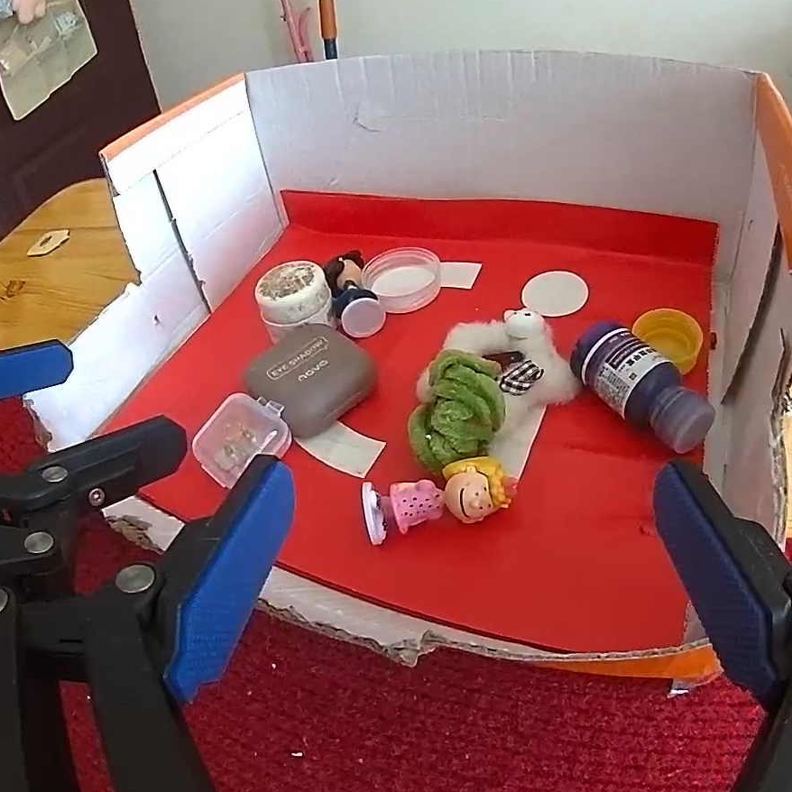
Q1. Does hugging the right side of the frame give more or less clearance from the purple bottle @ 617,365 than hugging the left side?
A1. Less

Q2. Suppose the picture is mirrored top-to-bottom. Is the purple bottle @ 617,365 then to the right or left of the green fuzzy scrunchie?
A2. Right

